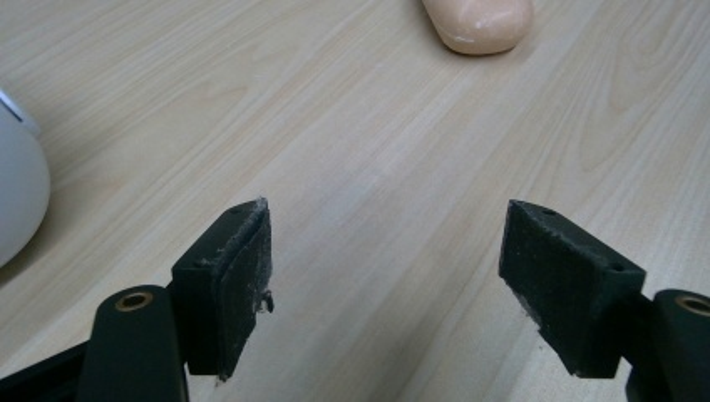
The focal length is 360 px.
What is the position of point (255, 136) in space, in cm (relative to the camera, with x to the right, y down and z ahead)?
(-4.9, -3.2, 18.2)

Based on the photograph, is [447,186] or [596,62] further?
[596,62]

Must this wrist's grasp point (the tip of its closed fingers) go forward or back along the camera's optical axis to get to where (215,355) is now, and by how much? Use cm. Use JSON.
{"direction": "back", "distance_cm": 4.3}

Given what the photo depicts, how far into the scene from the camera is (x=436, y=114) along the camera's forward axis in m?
0.183

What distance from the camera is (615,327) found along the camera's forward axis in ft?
0.221

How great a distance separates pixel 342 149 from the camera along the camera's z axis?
0.574ft

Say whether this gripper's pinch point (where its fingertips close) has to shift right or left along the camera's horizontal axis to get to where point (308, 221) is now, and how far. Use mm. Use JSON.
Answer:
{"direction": "left", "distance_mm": 30}

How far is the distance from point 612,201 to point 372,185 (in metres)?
0.103

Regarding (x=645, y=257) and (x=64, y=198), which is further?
(x=64, y=198)

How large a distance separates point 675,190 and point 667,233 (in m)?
0.024

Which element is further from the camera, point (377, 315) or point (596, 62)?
point (596, 62)

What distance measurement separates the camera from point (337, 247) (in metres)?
0.149

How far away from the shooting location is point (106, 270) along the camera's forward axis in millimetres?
149

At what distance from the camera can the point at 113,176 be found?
0.173 metres

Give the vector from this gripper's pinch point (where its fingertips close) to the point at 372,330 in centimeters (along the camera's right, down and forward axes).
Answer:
(-0.4, 4.1, 2.0)

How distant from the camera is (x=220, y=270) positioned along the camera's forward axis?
2.64 inches

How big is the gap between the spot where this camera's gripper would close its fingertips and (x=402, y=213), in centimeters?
4.5

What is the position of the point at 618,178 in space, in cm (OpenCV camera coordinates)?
(11.8, -1.0, 16.0)

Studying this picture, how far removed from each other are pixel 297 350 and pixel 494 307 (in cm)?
7.4

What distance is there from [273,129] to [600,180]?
6.07 inches

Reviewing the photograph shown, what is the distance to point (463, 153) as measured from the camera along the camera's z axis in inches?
6.71

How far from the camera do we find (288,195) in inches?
6.44

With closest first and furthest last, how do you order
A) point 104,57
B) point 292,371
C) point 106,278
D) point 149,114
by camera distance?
point 292,371 → point 106,278 → point 149,114 → point 104,57

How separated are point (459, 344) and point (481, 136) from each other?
3.83 inches

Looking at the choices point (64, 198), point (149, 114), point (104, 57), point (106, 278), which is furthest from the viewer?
point (104, 57)

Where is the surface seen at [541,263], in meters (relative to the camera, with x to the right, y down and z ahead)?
(0.043, 0.014, 0.081)

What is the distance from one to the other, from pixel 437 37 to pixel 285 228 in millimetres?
147
